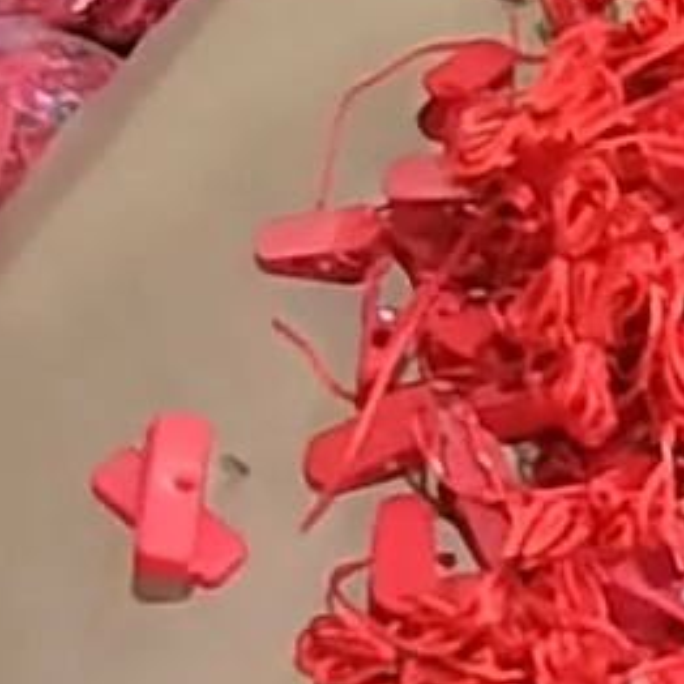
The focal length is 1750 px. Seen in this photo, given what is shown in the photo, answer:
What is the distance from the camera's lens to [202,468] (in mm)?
592

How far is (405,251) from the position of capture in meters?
0.64

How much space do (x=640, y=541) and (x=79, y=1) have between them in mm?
494

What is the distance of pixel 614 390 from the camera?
568 mm

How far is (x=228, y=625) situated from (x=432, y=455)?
8.8cm

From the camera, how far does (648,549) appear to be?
561 millimetres

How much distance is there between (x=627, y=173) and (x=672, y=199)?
0.059 ft

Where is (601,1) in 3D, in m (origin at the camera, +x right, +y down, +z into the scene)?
(0.104, -0.136, 0.692)

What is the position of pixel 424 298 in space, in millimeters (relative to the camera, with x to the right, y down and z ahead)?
(29, -15, 622)

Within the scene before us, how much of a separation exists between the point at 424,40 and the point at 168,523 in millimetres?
243

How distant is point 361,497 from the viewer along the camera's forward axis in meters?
0.60

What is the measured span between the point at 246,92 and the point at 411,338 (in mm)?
158

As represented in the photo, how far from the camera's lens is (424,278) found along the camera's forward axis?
635 mm

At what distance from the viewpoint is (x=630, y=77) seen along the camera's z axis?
616 mm

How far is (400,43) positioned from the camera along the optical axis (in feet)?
2.34

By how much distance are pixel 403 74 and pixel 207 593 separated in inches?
9.30

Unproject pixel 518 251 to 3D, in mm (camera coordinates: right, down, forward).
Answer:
(61, -31, 597)

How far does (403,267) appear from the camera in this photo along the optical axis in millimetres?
643
